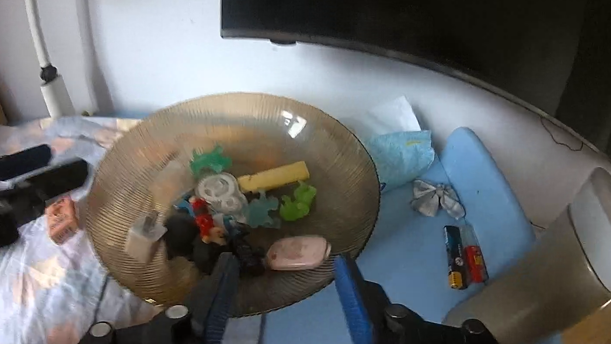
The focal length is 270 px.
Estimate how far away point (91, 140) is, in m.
0.341
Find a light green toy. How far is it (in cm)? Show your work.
Location: (296, 209)
Edge pixels: (289, 221), (304, 182)
Apparent size = √((304 − 289)² + (221 − 182)²) = 42 px
True size ≈ 4.5 cm
Distance from the camera = focal length × true size ÷ apparent size = 270 × 4.5 ÷ 42 = 28.9 cm
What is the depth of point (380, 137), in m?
0.302
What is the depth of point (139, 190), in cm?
26.2
